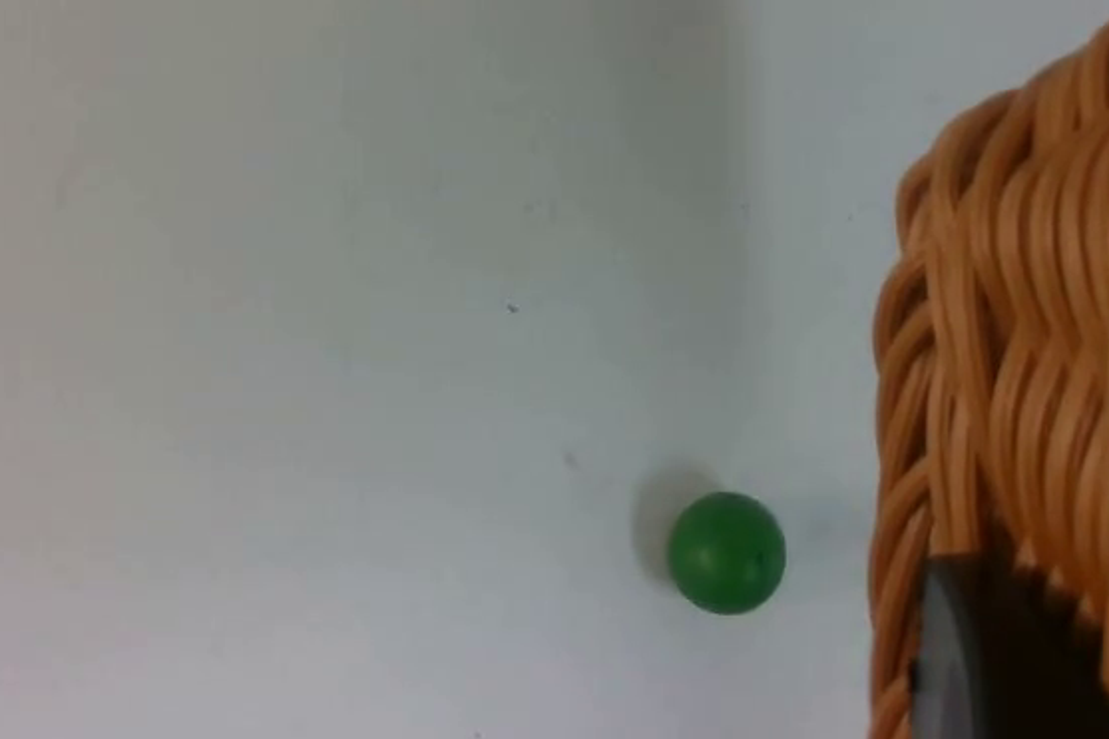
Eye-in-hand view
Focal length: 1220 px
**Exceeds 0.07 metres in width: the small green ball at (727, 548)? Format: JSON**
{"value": false}

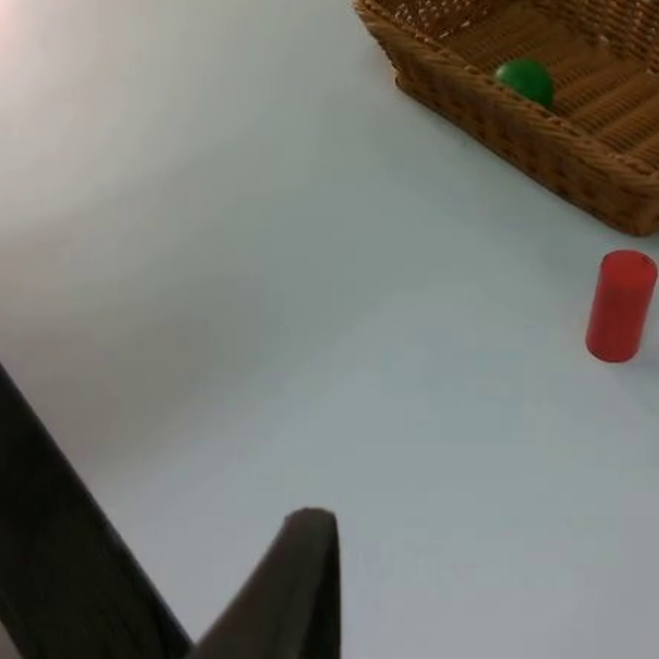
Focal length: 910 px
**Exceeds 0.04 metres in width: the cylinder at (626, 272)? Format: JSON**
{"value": false}

